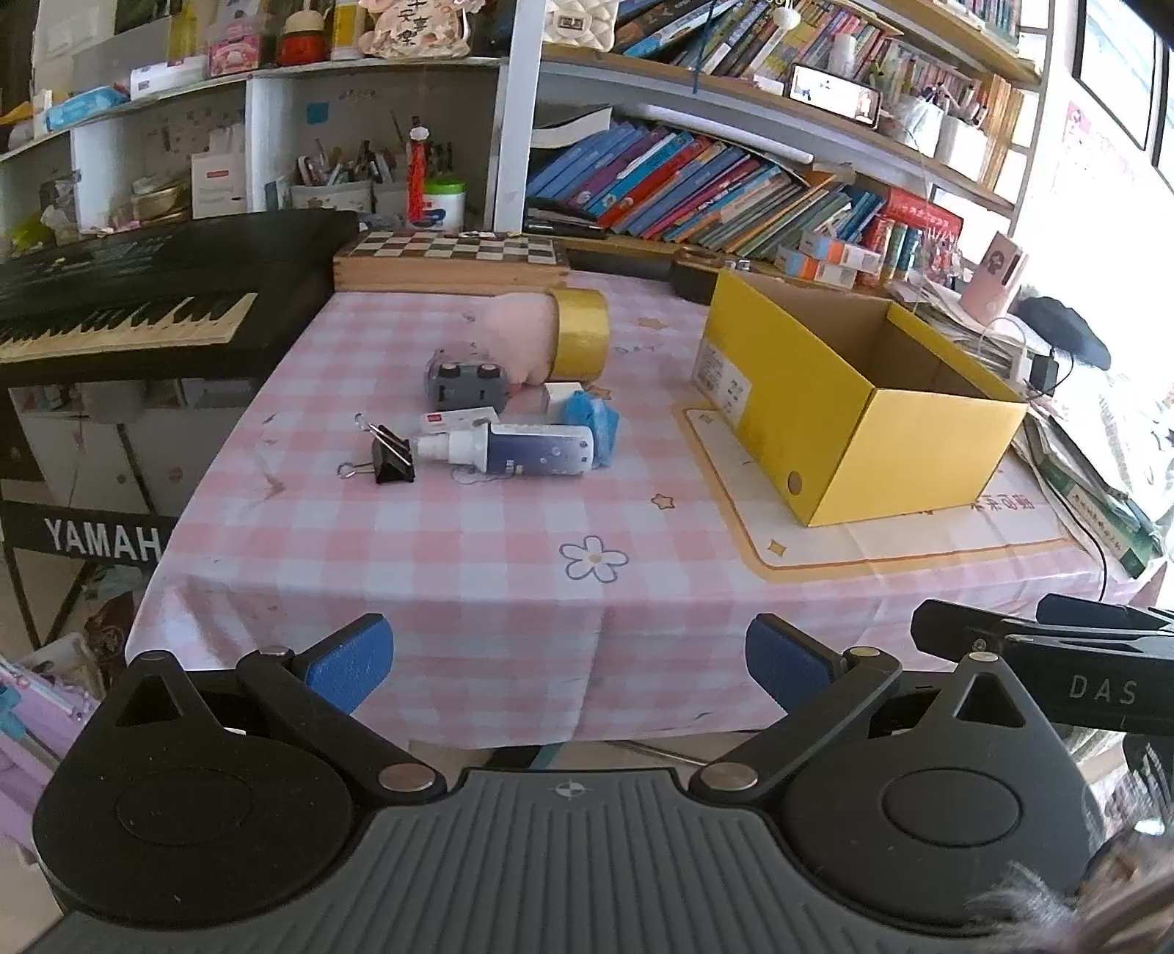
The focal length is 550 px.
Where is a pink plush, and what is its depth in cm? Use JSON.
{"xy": [518, 335], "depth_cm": 42.2}
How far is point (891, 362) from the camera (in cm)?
51.7
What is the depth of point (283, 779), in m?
0.054
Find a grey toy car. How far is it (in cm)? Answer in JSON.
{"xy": [467, 382], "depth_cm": 39.5}
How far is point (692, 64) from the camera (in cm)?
62.2
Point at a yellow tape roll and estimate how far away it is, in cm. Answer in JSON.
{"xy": [580, 335], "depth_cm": 42.4}
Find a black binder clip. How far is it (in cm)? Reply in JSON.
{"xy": [389, 456], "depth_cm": 34.3}
